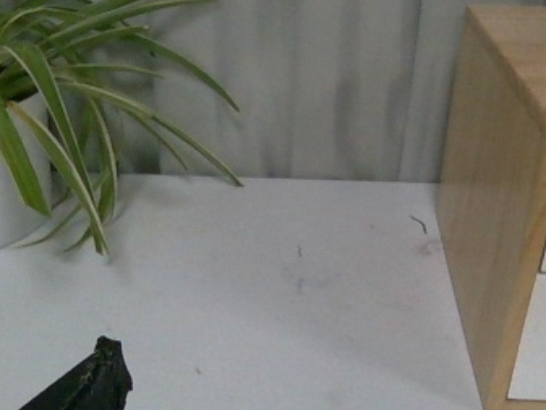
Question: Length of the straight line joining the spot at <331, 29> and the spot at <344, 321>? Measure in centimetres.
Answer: 28.3

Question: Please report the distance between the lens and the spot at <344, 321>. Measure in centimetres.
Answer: 51.0

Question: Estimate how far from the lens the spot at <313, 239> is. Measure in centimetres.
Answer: 61.3

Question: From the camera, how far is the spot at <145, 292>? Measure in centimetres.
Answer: 54.1

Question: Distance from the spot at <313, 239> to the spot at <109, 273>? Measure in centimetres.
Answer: 18.7

